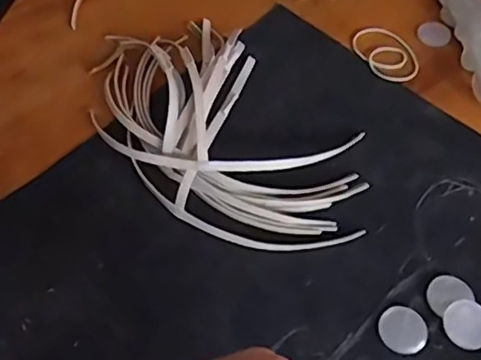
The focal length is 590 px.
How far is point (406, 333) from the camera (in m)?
0.323
